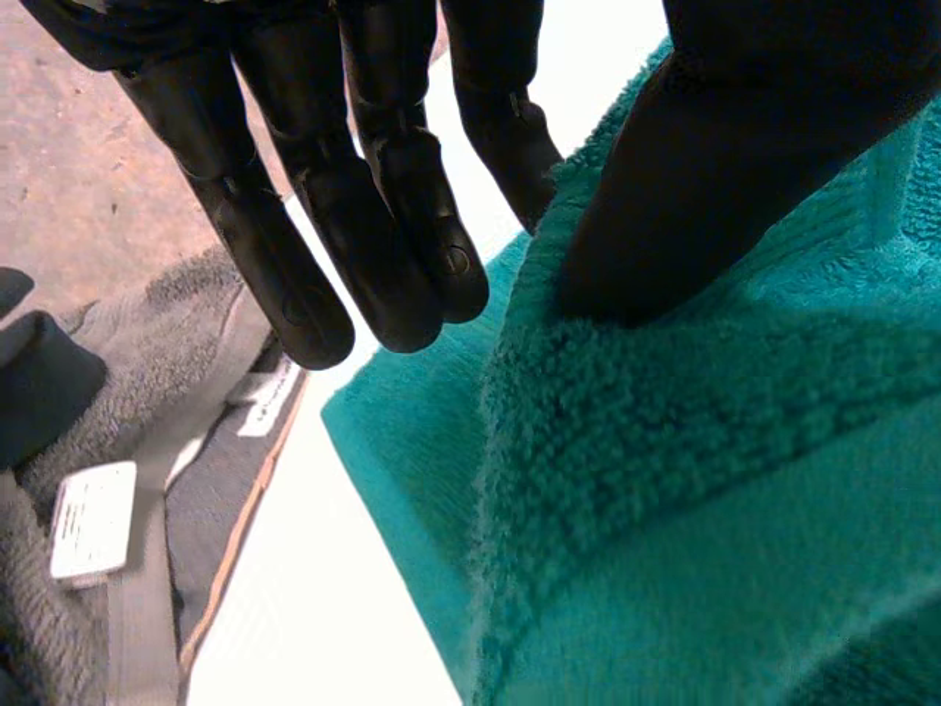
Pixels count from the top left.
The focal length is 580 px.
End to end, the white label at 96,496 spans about 4.5 cm.
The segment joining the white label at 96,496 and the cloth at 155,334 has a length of 7.7 cm.
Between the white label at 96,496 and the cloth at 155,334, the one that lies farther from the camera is the cloth.
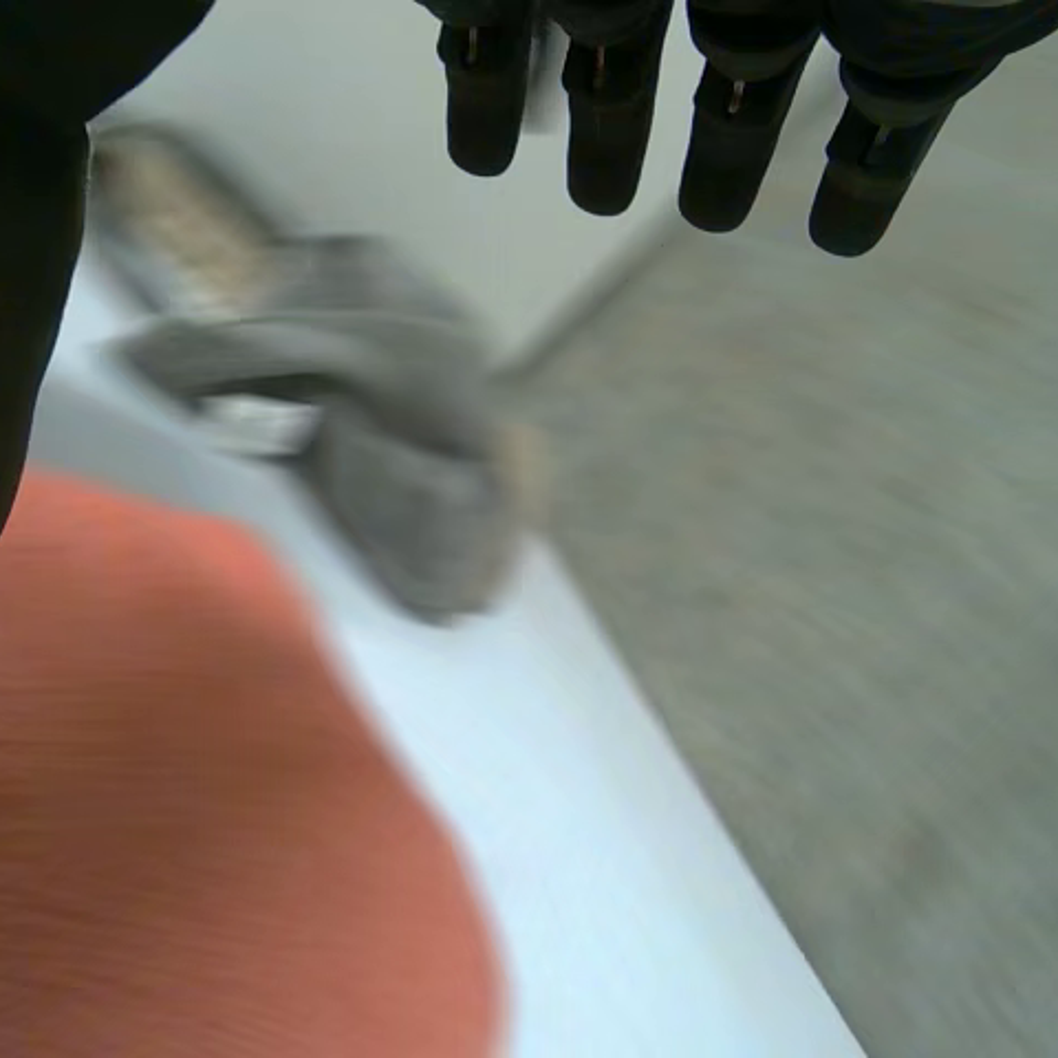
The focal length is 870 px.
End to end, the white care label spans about 5.9 cm.
